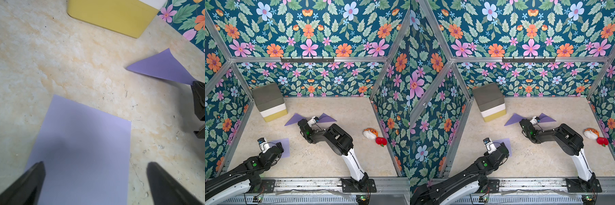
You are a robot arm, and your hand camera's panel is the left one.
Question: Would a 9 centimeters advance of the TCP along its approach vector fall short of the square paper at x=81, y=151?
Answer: No

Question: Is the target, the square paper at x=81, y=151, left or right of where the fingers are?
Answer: Left, I think.

